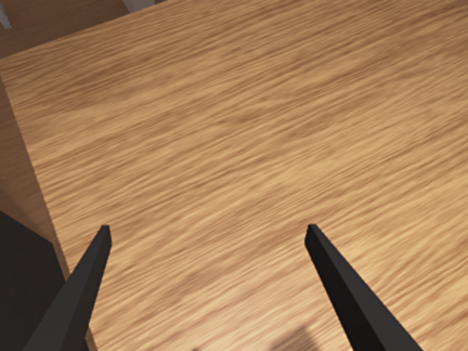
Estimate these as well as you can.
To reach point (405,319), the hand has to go right.
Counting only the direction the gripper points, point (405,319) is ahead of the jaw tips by 15 cm.
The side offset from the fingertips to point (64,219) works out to 20 cm left.
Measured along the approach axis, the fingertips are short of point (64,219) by 29 cm.
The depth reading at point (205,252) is 47 cm.
